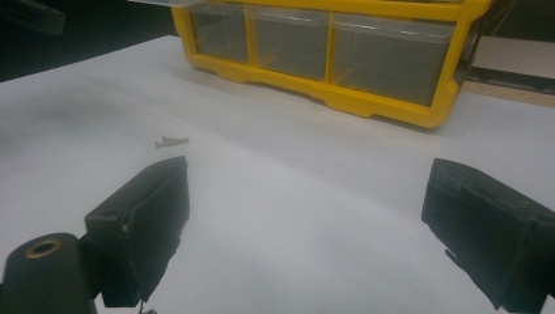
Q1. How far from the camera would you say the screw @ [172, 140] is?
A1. 30.8 cm.

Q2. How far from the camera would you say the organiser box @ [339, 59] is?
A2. 32.5 cm.

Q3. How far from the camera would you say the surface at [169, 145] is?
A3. 30.3 cm.

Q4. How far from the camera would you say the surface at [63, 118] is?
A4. 36.1 cm.

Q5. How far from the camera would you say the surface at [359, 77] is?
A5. 32.2 cm.

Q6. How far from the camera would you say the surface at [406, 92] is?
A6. 29.8 cm.

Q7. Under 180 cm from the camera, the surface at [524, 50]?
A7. Yes.

